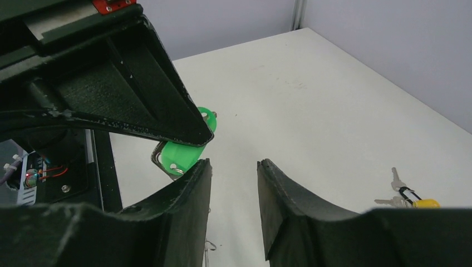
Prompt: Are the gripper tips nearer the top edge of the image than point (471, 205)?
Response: Yes.

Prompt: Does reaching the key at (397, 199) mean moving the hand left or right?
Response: Right, I think.

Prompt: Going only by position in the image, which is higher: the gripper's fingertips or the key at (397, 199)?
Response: In the image, the gripper's fingertips appear higher than the key at (397, 199).

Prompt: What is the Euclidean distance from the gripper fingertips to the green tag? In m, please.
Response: Approximately 0.036 m.

